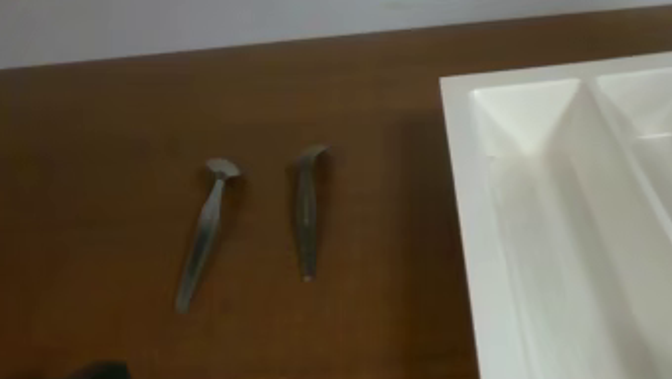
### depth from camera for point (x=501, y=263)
0.276 meters.

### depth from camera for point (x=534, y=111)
0.394 meters.

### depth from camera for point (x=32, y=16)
0.644 meters.

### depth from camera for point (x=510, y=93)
0.390 meters.

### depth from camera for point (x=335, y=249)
0.376 meters.

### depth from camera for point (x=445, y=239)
0.363 meters.

